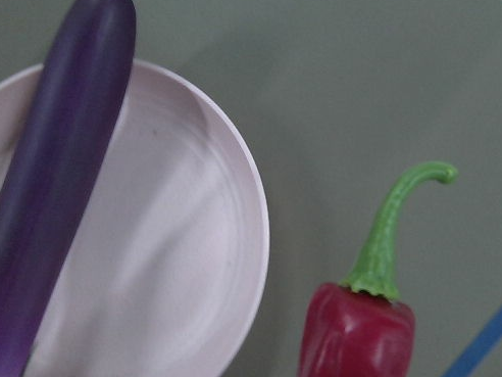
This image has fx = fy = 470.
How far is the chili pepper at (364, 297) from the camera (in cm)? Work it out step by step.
True size ~ 2.4 cm
Endpoints: (320, 286), (408, 308)
Size in pixels = sqrt((408 - 320)**2 + (308 - 286)**2) = 91 px
Distance from the camera = focal length * true size / size in pixels = 470 * 2.4 / 91 = 12.4 cm
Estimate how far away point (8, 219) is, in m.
0.221
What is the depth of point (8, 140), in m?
0.278
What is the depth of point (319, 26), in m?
0.288
